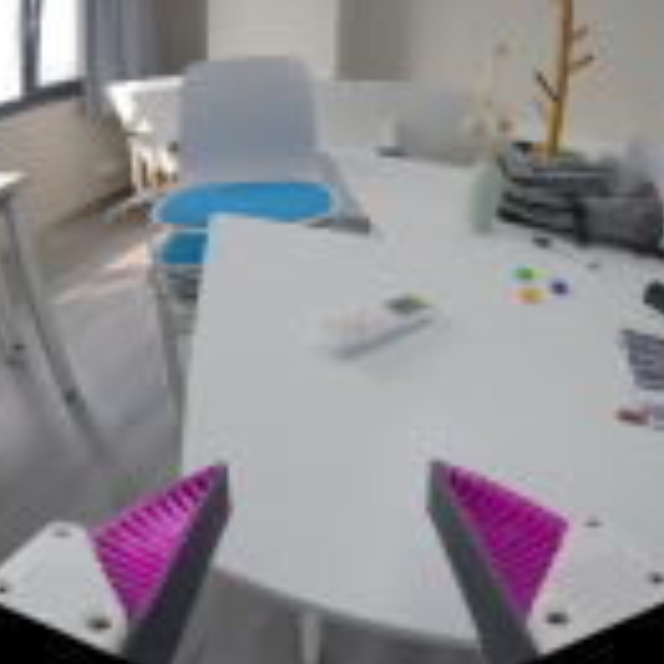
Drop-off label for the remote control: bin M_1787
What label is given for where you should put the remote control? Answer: Bin M_1787
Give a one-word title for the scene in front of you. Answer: Office
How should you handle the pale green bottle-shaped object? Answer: Grip gently and keep upright
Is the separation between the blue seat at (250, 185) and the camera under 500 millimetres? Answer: No.
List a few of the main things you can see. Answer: Table, chairs, remote control, bag, green bottle
